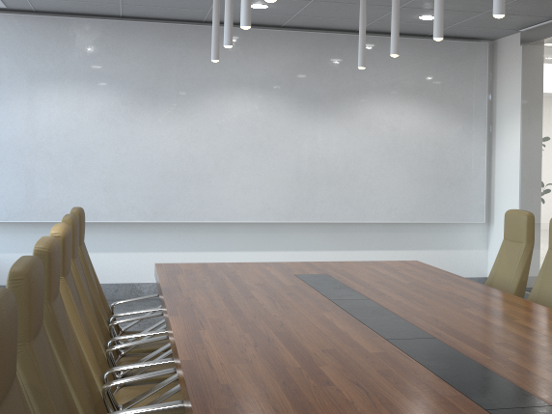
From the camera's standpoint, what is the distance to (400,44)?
11183 mm

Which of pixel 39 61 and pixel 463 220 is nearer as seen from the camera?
pixel 39 61

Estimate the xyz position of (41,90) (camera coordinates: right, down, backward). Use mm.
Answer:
(-2781, -1403, -10477)

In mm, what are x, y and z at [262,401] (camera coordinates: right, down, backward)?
(-47, 706, -3178)

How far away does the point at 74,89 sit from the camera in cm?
1054

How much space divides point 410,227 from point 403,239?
0.64 ft

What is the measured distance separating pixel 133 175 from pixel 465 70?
15.0 ft

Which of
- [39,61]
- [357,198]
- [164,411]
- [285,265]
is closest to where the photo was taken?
[164,411]

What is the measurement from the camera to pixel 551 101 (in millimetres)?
9860

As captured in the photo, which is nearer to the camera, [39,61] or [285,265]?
[285,265]

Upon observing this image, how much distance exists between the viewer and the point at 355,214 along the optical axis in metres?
11.2

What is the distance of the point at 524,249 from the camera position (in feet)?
22.0

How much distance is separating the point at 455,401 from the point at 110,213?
8.02 m

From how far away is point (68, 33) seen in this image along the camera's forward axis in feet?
34.4

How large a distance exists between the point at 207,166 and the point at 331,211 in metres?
1.70

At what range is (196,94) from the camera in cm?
1078

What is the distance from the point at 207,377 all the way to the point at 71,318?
1.30 m

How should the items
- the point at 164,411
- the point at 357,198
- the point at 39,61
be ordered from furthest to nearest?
the point at 357,198, the point at 39,61, the point at 164,411

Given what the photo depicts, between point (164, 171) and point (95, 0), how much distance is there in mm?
2269

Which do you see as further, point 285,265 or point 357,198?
point 357,198

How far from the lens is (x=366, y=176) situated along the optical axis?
11.2 m

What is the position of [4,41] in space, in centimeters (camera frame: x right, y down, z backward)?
(-320, -197, -1037)

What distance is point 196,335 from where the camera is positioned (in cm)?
436
